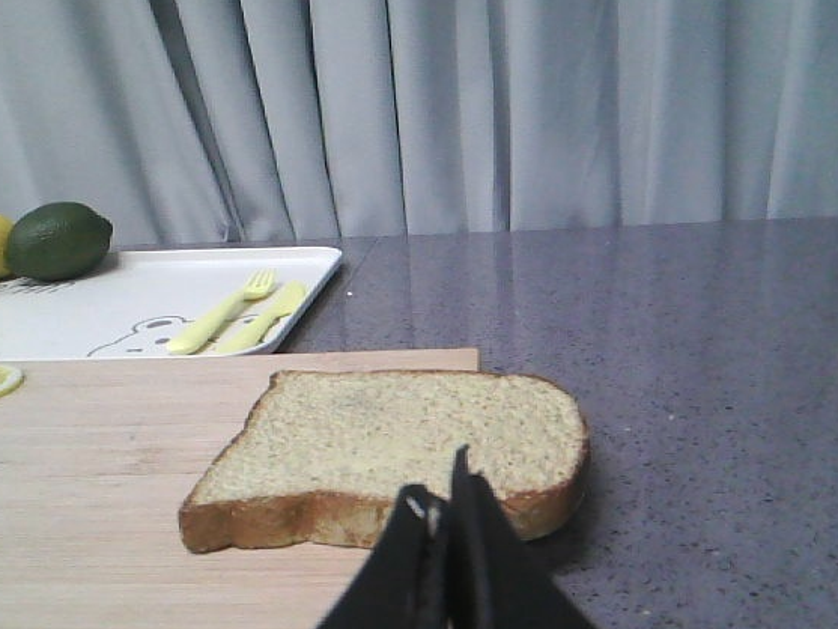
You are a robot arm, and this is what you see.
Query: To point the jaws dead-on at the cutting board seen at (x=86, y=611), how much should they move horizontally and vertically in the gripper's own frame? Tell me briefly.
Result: Just 11.1 cm left and 9.2 cm down.
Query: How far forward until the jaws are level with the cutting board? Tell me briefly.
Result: Around 8.9 cm to go.
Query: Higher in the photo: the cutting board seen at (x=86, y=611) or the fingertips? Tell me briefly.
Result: In the photo, the fingertips appear higher than the cutting board seen at (x=86, y=611).
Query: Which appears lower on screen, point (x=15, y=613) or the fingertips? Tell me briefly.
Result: In the image, point (x=15, y=613) appears lower than the fingertips.
